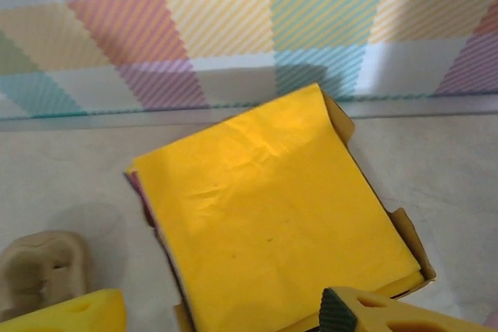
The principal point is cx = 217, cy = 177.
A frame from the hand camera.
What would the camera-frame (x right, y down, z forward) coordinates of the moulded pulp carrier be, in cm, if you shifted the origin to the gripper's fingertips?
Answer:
(-20.2, 6.9, 28.1)
